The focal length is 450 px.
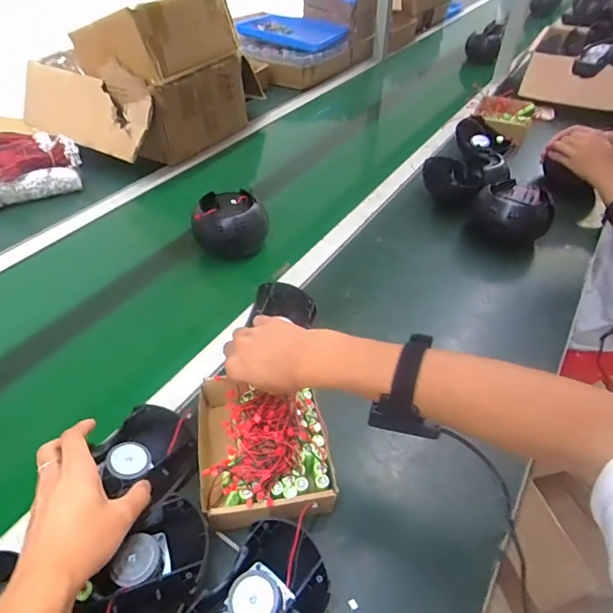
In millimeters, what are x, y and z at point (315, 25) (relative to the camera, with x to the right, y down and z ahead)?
(31, -968, 1541)

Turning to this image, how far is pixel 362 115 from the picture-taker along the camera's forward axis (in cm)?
173.3

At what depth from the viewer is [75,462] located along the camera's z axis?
389 mm

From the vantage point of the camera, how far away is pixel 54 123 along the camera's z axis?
3.404 feet

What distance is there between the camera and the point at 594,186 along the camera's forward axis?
3.008 feet

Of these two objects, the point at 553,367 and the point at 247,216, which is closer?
the point at 553,367

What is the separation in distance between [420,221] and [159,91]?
0.589 m

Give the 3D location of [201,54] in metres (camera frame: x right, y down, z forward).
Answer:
(-0.228, -0.546, 0.967)

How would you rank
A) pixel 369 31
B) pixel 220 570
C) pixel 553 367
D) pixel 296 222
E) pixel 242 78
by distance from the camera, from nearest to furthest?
pixel 220 570 → pixel 553 367 → pixel 242 78 → pixel 369 31 → pixel 296 222

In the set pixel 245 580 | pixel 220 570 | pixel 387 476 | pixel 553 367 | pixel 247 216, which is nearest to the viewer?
pixel 245 580

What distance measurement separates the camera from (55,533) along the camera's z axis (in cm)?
33.2

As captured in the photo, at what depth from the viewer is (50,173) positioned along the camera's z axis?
35.87 inches

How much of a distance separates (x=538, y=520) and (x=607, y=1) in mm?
2471

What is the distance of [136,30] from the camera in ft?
2.811

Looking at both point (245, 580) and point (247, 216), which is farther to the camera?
point (247, 216)

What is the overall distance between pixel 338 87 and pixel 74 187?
1.026 meters

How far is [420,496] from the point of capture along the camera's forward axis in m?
0.529

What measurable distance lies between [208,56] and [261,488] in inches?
36.58

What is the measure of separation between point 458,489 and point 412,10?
1.923 meters

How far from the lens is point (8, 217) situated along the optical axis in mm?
928

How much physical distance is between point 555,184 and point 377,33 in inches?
38.51

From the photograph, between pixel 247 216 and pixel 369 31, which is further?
pixel 369 31

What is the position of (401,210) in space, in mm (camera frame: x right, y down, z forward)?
(186, -189, 877)
